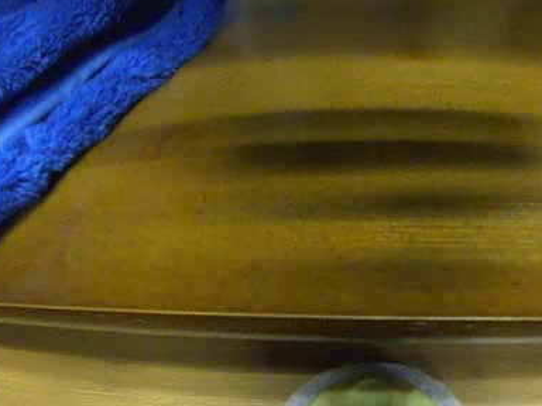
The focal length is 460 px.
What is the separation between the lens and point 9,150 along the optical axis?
0.407ft

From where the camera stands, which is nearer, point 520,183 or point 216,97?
point 520,183

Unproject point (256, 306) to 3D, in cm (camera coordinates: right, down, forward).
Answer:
(-0.3, 2.2, 8.5)

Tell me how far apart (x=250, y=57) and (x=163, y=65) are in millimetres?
35

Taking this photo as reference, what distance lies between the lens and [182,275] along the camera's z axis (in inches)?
3.77

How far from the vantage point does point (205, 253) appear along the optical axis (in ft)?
0.322

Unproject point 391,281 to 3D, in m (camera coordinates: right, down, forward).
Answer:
(0.022, 0.017, 0.083)

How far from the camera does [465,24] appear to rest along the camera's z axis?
0.162 metres

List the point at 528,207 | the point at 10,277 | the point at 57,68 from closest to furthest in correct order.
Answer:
1. the point at 528,207
2. the point at 10,277
3. the point at 57,68

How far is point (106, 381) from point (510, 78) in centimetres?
18.0

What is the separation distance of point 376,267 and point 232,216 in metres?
0.036

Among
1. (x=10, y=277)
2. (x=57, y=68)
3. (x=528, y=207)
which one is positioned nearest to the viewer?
(x=528, y=207)

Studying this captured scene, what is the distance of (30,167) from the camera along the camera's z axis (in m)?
0.129

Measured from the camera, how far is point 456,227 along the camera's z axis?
0.088 m

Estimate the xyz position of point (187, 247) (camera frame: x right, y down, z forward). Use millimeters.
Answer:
(-19, 10, 101)

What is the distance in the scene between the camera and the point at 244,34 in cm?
18.5

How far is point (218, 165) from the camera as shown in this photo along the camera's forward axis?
118 mm

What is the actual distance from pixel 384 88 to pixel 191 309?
0.295 feet

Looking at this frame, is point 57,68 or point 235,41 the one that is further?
point 235,41

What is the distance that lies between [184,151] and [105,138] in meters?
0.039

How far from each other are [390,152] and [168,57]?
4.35 inches

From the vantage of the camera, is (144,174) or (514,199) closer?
(514,199)

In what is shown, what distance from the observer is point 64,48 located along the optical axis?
139 mm
